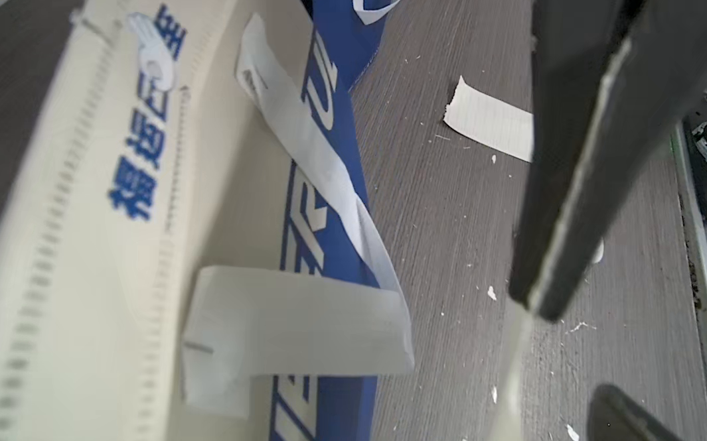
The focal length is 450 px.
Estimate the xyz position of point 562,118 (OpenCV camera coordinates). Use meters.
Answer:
(0.038, -0.017, 0.078)

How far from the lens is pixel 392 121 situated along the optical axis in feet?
1.449

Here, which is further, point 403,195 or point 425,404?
point 403,195

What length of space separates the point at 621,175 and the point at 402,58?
0.445m

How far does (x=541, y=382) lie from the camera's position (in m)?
0.353

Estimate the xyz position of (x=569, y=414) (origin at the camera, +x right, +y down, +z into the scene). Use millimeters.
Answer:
(161, 133, 347)

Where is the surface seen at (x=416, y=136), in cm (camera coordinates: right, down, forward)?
(6.5, -8.1, 44.0)

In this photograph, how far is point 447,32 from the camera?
52.7 centimetres

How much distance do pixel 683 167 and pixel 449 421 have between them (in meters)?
0.405

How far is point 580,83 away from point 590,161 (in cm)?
1.3

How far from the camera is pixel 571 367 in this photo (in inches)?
14.35

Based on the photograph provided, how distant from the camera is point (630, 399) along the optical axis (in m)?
0.086

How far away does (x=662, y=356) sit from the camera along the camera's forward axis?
0.386m

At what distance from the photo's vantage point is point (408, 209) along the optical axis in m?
0.399

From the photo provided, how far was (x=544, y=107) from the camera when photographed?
79 millimetres

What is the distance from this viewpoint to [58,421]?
6.9 cm

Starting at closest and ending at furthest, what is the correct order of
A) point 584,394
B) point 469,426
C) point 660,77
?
point 660,77 → point 469,426 → point 584,394

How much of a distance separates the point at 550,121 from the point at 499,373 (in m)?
0.305

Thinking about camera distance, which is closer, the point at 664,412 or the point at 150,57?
the point at 150,57

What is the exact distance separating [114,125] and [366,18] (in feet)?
0.990

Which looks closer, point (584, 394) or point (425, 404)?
point (425, 404)

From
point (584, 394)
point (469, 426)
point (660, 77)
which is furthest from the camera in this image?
point (584, 394)

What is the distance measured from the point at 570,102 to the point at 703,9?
2.4 cm
